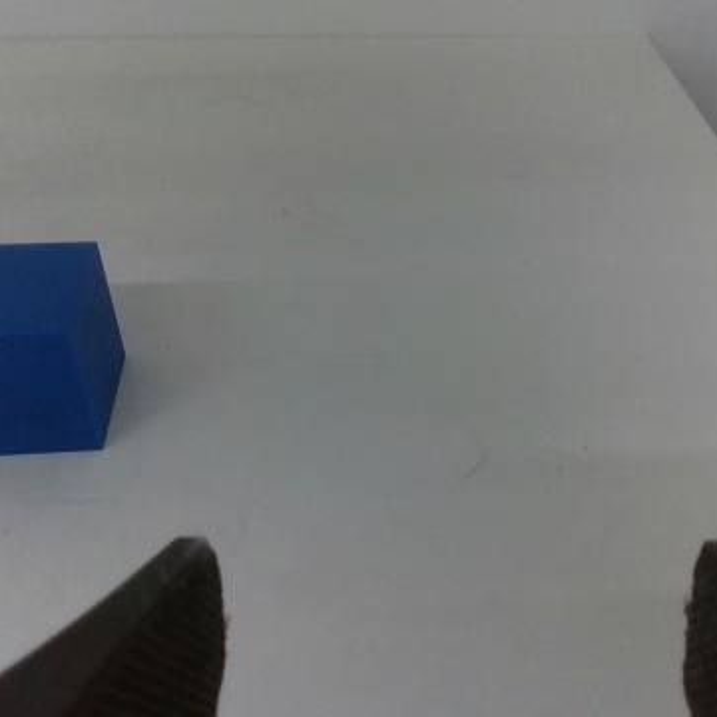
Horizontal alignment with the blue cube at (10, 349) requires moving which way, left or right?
For the blue cube at (10, 349), it's left.
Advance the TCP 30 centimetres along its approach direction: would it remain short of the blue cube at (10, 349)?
nope
